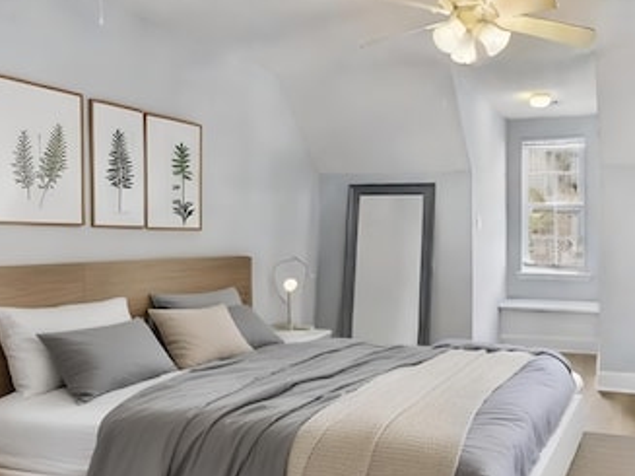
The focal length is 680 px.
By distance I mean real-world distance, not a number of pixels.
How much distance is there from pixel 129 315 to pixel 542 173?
4899 millimetres

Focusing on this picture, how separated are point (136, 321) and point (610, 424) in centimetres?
300

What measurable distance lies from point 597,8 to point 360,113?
228 cm

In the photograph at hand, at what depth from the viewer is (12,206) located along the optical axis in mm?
3418

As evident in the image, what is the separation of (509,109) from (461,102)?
60.4 inches

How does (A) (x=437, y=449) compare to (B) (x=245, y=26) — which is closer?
(A) (x=437, y=449)

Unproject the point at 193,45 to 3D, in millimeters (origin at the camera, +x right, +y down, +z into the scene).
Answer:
(-764, -1224, 4537)

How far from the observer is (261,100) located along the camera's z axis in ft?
17.2

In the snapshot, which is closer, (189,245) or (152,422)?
(152,422)

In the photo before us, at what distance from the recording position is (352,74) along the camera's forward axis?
515 centimetres

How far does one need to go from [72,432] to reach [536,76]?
405 cm

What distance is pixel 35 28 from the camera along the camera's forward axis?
353cm

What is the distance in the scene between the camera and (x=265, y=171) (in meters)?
5.32

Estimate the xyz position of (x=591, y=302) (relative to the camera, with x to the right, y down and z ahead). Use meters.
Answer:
(2.88, 0.68, 6.78)

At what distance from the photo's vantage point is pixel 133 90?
410 centimetres

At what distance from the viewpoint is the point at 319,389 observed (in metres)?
2.89

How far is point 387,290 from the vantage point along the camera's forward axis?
19.1ft

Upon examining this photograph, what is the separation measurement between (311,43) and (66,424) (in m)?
2.79

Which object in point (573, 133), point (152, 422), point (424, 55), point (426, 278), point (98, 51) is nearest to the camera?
point (152, 422)

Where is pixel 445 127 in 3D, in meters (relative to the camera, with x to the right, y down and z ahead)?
(1.03, -0.89, 5.36)

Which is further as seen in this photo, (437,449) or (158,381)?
(158,381)

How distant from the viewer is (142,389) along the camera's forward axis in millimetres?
3052

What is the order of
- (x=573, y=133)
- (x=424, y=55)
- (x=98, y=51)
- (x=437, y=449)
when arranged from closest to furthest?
(x=437, y=449)
(x=98, y=51)
(x=424, y=55)
(x=573, y=133)
